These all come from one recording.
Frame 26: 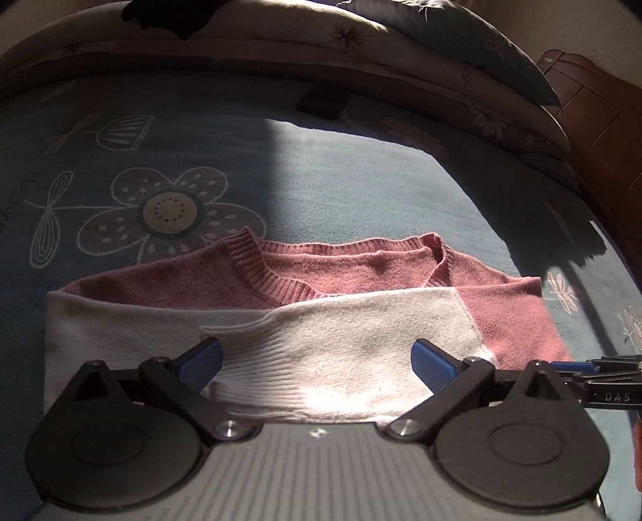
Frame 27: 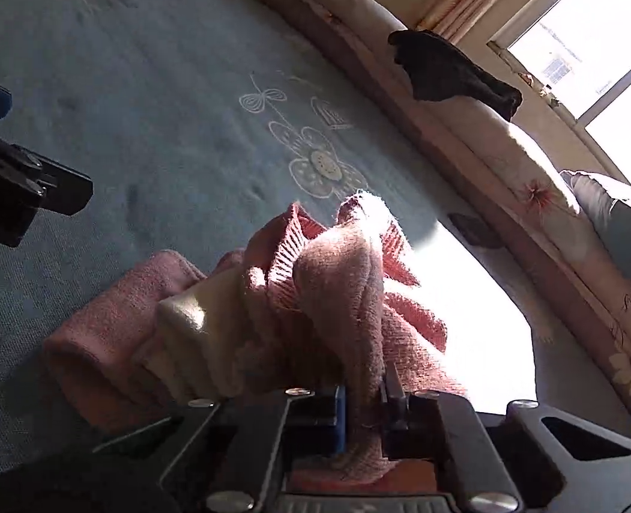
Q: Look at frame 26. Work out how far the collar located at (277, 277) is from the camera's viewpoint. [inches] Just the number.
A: 9.1
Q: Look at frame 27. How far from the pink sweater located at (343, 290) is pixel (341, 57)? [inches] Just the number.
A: 39.4
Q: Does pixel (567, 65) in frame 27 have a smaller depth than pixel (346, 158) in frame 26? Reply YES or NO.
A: NO
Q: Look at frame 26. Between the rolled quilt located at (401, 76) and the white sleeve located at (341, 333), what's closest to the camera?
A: white sleeve
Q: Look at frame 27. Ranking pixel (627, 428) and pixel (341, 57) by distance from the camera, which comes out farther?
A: pixel (341, 57)
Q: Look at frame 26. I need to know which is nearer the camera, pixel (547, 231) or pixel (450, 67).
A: pixel (547, 231)
